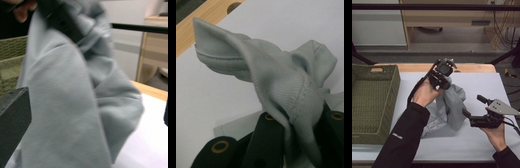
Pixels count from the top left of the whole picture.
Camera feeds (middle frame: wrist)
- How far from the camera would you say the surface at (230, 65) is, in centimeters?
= 9.7
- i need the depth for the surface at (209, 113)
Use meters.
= 0.324
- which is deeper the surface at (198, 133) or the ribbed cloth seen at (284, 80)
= surface at (198, 133)
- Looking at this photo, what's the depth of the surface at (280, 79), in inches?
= 3.1
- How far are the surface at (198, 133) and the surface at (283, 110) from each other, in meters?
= 0.286
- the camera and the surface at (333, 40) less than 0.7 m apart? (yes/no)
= yes
